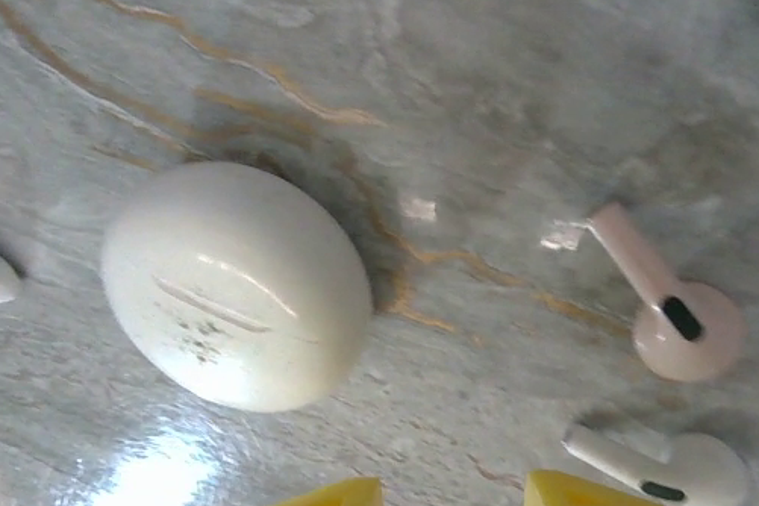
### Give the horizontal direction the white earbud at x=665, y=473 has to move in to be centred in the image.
Left.

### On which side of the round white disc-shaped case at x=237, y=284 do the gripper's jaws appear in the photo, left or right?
Right.

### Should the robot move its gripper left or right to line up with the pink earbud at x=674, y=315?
Right.

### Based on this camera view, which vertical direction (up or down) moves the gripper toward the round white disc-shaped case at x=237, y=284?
Up.

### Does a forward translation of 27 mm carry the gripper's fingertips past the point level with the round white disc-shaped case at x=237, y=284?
Yes.

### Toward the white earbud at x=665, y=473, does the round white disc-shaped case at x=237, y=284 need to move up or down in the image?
Down.

